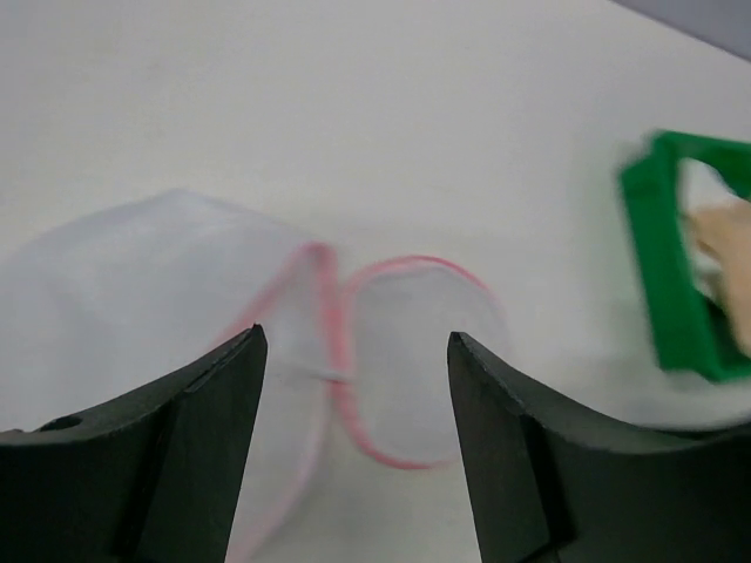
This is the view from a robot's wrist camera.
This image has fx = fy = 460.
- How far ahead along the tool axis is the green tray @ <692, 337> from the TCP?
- That'd be 14.9cm.
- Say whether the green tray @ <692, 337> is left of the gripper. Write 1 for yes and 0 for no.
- 0
